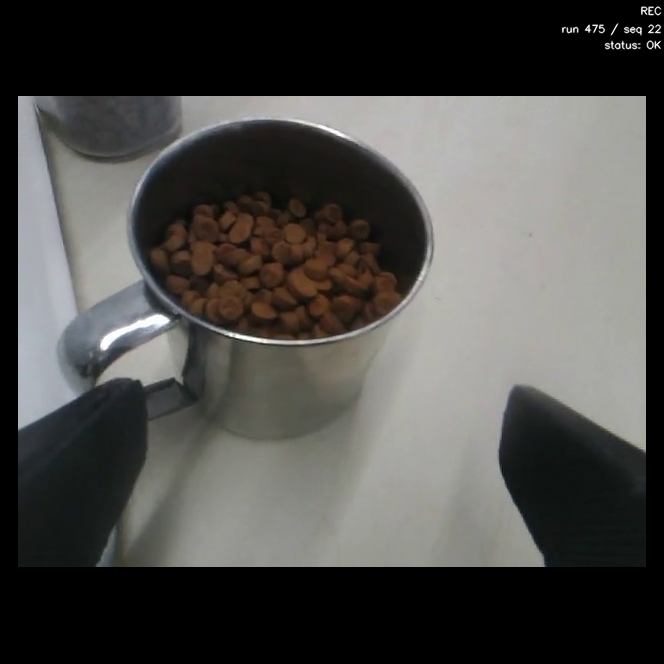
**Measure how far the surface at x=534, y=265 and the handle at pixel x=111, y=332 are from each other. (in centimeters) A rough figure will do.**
20

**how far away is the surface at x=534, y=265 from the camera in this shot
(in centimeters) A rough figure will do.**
24

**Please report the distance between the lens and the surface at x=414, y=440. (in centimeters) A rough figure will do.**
18

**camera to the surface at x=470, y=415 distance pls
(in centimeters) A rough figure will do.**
12

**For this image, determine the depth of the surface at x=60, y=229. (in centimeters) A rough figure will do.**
21

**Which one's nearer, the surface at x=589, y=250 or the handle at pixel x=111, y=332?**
handle at pixel x=111, y=332

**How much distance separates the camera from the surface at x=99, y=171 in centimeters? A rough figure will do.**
24

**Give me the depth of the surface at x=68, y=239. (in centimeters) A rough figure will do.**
21

